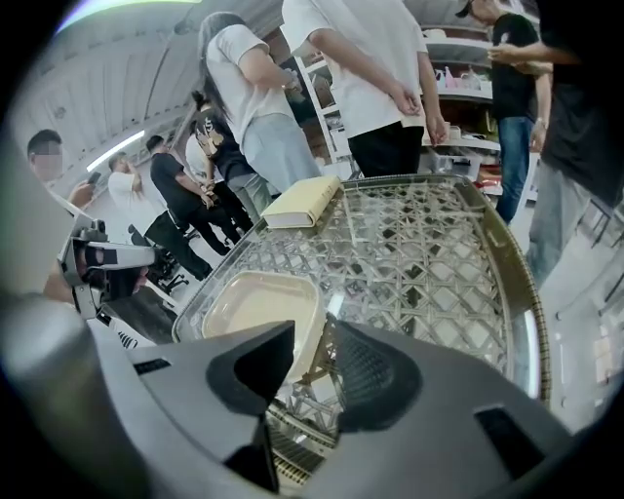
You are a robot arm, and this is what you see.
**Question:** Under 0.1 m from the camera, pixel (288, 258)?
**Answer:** no

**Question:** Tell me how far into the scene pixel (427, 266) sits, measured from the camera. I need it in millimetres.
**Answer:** 178 mm or so.

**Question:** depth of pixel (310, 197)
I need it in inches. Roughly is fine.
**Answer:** Maybe 14 in.

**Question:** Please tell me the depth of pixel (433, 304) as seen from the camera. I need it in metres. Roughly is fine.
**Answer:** Roughly 0.14 m.

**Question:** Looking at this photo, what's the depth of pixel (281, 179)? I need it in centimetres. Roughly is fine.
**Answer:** I'd estimate 56 cm.

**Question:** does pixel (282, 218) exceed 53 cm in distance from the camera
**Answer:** no

